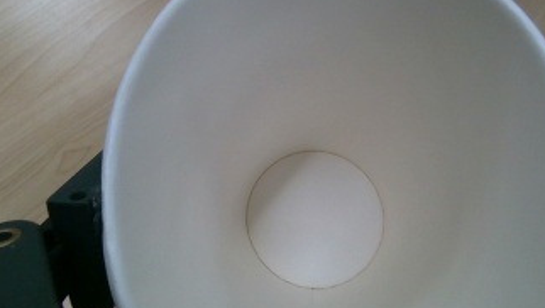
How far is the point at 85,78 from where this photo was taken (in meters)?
0.224

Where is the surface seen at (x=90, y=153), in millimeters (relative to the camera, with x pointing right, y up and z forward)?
(-100, 1, 202)

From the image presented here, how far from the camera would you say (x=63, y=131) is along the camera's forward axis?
8.10 inches

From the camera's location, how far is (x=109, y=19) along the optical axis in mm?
248

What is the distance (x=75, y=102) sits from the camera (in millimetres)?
215

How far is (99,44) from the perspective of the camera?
23.7 cm

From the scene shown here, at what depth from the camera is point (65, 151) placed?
200mm

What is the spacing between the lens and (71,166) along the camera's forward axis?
0.646 ft

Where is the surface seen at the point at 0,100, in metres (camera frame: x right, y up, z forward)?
(-0.157, 0.031, 0.209)

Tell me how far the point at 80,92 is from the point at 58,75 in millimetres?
20

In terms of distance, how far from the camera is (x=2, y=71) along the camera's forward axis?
0.219 meters

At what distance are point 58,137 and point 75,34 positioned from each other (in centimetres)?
7.9

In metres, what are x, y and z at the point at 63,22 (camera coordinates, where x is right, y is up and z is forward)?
(-0.141, 0.088, 0.242)

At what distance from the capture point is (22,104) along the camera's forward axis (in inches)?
8.29
